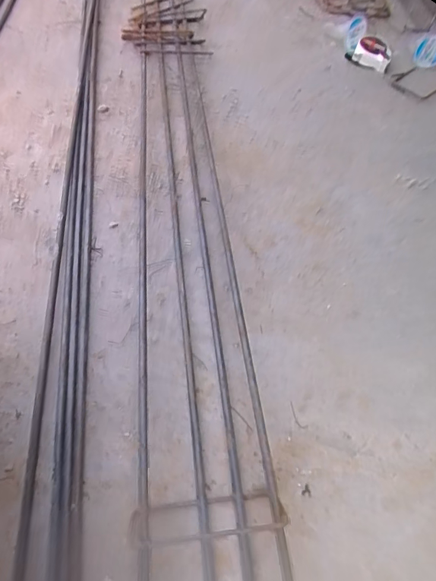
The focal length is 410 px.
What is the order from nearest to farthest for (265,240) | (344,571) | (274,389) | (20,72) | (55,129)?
(344,571)
(274,389)
(265,240)
(55,129)
(20,72)

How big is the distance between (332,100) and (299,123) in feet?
0.341

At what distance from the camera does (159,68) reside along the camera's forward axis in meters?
0.802

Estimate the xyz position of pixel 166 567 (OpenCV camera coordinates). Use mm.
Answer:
(-48, 259, 385)

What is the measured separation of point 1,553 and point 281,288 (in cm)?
43.0

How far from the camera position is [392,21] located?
2.998 ft

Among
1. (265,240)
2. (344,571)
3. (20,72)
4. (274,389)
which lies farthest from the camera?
(20,72)

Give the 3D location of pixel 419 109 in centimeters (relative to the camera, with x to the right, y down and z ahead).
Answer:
(38.6, -34.7, 78.7)

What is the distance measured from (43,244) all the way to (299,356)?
388 millimetres

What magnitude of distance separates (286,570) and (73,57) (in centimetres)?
91.4

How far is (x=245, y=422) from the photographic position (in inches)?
18.67

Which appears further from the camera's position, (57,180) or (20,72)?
(20,72)

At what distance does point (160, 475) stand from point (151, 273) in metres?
0.258

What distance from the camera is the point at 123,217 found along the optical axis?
0.636m

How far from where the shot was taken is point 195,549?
15.41 inches

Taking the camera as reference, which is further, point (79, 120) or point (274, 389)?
point (79, 120)

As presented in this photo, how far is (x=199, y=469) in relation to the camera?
17.16 inches

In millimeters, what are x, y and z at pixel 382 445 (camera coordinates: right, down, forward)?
(187, 177, 468)

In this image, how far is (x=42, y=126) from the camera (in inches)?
27.76

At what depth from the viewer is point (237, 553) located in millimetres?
400

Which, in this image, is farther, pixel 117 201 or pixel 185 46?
pixel 185 46

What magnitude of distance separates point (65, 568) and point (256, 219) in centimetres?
49.5

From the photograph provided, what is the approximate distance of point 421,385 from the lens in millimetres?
510
